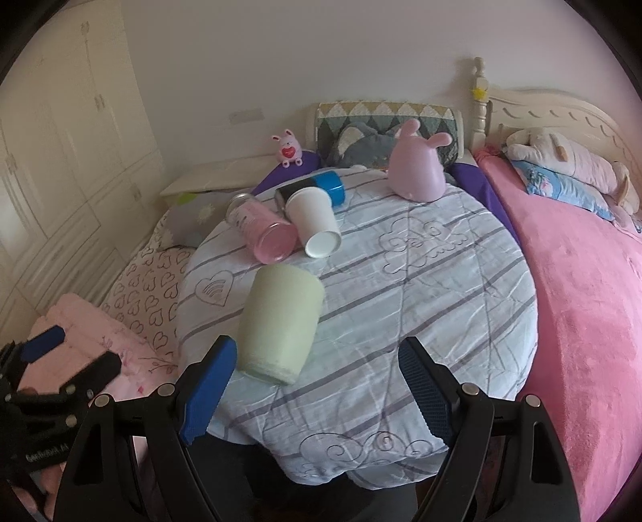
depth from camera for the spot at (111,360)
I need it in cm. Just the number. 10.9
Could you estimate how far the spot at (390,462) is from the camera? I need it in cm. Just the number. 18.0
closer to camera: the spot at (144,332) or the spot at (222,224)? spot at (222,224)
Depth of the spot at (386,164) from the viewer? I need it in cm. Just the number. 88.9
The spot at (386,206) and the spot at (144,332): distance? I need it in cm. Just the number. 101.1
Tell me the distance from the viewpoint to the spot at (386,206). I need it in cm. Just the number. 41.9
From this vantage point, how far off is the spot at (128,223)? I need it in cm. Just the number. 147.8
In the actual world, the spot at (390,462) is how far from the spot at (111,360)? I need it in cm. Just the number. 24.6
